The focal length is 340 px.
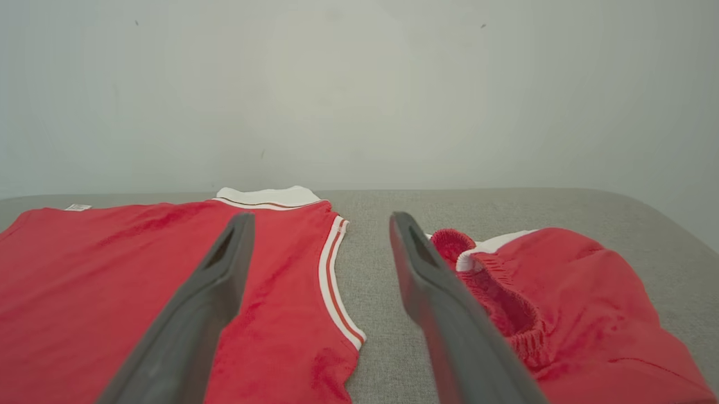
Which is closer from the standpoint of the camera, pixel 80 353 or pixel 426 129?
pixel 80 353

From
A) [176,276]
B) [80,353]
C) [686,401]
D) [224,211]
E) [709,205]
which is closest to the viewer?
[686,401]

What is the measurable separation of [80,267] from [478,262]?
1.172 feet

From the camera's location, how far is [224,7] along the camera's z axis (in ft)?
1.645

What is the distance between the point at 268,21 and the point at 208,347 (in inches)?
21.67

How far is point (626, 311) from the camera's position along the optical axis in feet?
0.776

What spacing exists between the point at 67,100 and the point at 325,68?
1.628 feet

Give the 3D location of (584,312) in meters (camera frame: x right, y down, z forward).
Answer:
(0.142, 0.070, 0.227)

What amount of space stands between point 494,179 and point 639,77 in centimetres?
25.8

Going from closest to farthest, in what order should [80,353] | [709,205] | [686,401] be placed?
[686,401]
[80,353]
[709,205]

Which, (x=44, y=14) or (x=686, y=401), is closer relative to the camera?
(x=686, y=401)

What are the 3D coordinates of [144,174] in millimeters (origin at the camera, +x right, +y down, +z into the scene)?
(-433, -54, 647)

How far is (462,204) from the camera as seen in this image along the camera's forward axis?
0.424 metres

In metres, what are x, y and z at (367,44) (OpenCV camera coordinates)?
(0.012, -0.247, 0.522)

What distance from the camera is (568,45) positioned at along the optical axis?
514 millimetres

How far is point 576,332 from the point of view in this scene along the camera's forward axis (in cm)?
21.6

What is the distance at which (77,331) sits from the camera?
24.6 centimetres

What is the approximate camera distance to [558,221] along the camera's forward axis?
1.272 feet

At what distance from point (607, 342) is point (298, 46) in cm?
51.8

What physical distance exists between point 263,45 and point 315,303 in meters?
0.438

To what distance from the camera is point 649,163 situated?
594 mm

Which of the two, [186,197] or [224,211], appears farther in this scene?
[186,197]

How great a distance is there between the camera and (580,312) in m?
0.226
